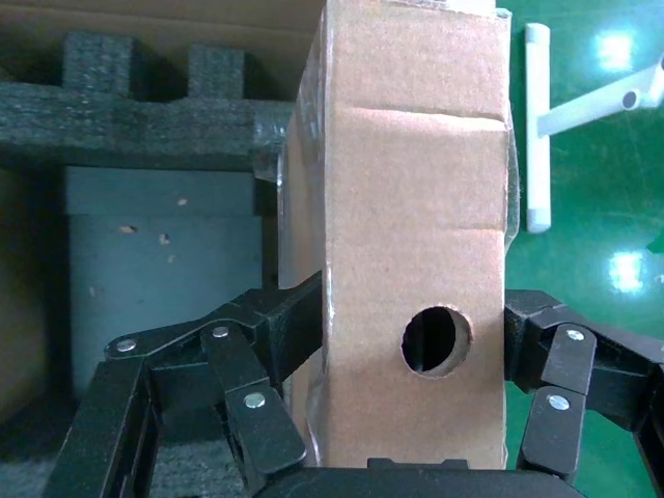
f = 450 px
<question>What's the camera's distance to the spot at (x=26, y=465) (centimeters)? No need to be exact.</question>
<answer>33</answer>
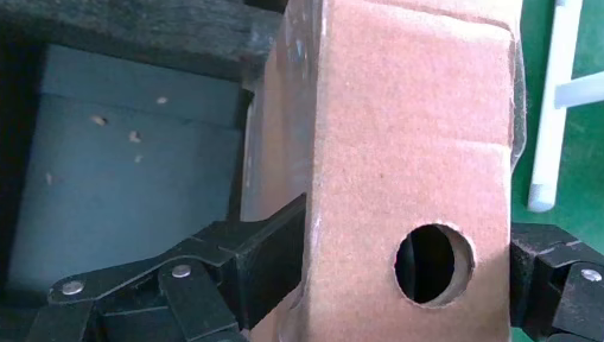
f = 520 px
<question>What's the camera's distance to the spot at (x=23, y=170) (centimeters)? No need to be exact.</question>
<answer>48</answer>
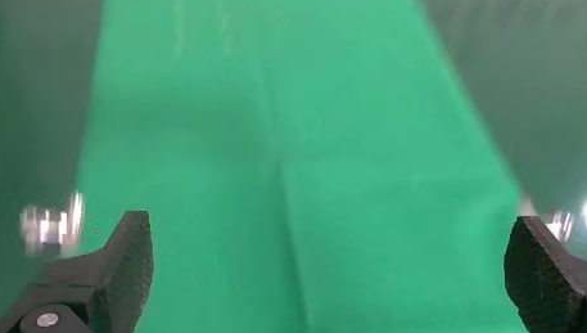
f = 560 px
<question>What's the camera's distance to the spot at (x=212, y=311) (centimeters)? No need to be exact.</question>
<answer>57</answer>
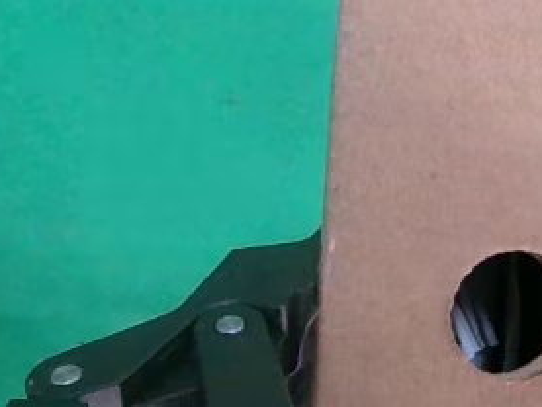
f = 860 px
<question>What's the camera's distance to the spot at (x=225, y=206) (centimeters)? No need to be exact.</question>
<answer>60</answer>
